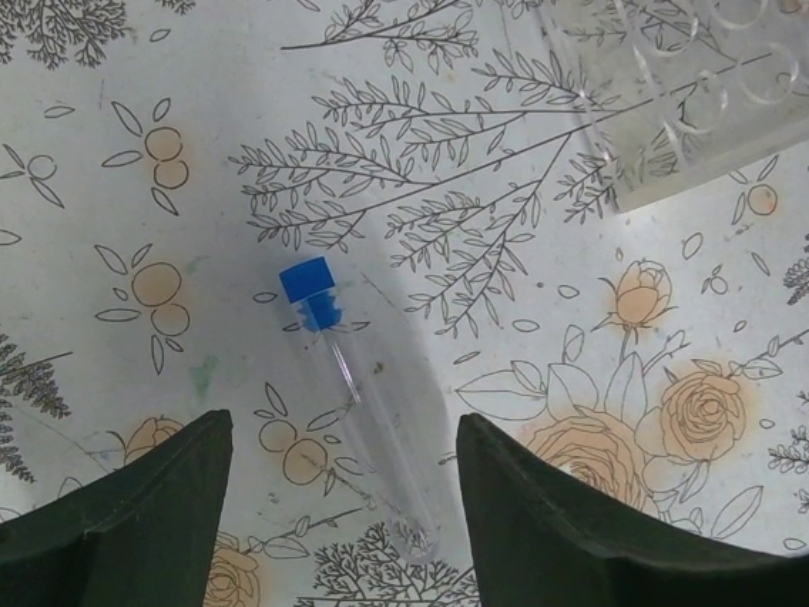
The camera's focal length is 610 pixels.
With the gripper camera fixed, should the floral-print table cover seen at (51, 171) be shifted right or left to centre it horizontally? right
Toward the floral-print table cover seen at (51, 171): must the blue-capped tube shift left or right in the frame? left
Can you tell me whether moving the gripper 3.2 centimetres forward would leave its fingertips short of the floral-print table cover seen at (51, 171)? Write 1 for yes and 0 for no. 1
